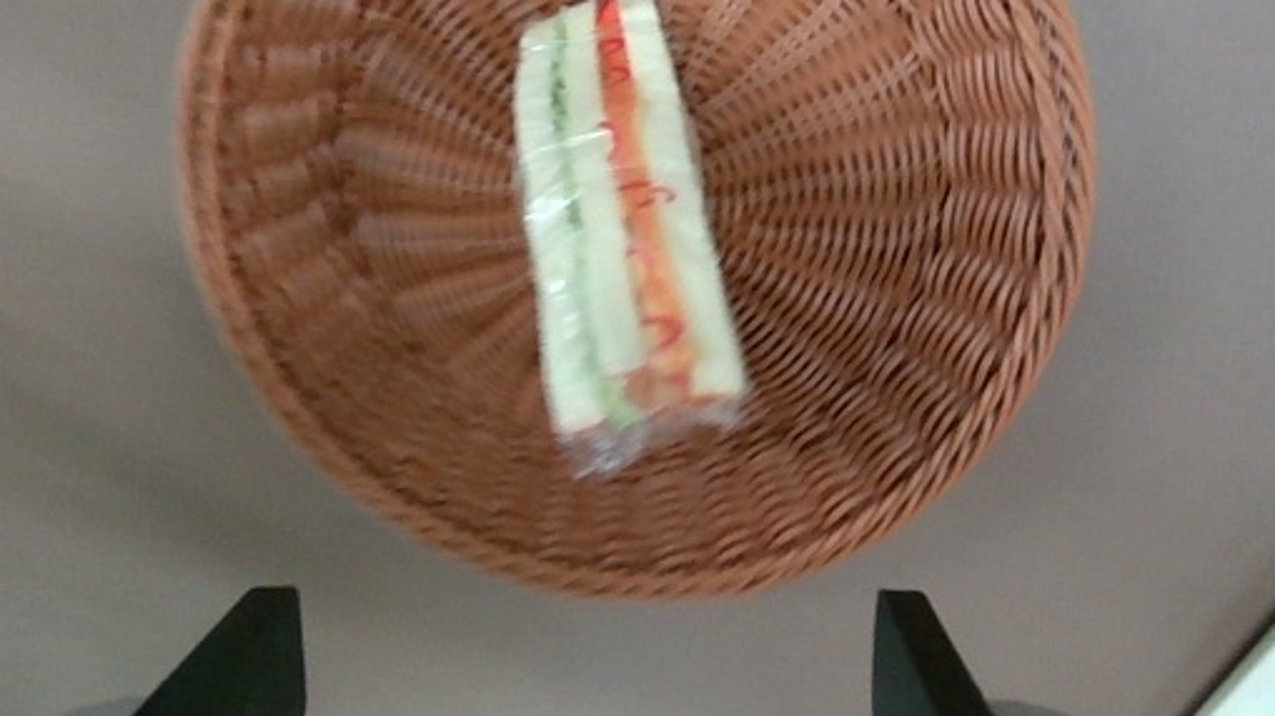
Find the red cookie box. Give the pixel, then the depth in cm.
I can't tell, because I don't see any red cookie box.

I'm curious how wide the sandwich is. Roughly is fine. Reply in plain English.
Something like 5 cm.

